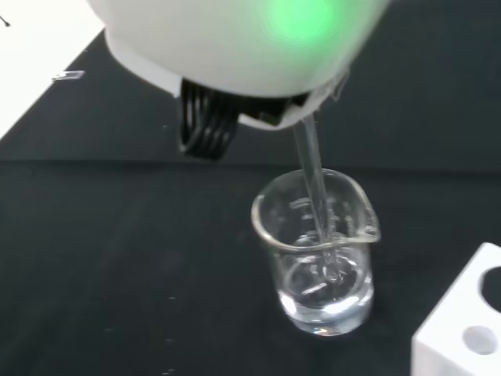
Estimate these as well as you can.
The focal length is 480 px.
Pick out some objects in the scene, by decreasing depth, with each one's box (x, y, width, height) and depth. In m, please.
- small clear plastic piece: [52, 70, 33, 11], 0.687 m
- glass beaker: [251, 169, 129, 167], 0.322 m
- white rack with holes: [412, 244, 89, 132], 0.224 m

